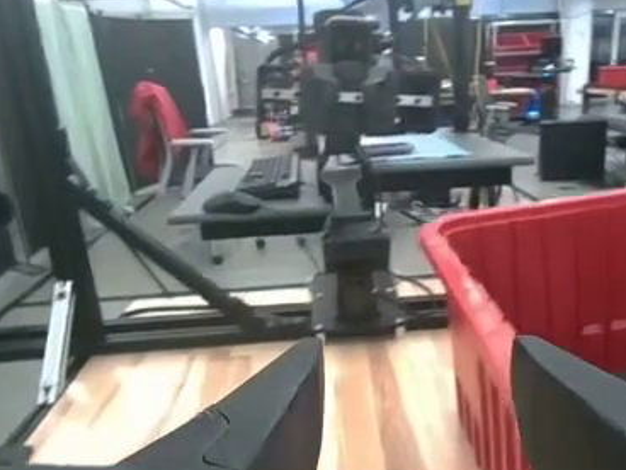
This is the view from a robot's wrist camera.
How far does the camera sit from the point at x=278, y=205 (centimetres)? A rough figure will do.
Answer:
124 cm
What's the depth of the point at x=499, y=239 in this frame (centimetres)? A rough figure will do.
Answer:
52 cm
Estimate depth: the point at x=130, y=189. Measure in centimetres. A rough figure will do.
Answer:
407 cm
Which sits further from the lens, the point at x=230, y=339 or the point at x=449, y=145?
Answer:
The point at x=449, y=145
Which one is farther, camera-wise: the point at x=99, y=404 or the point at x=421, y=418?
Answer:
The point at x=99, y=404
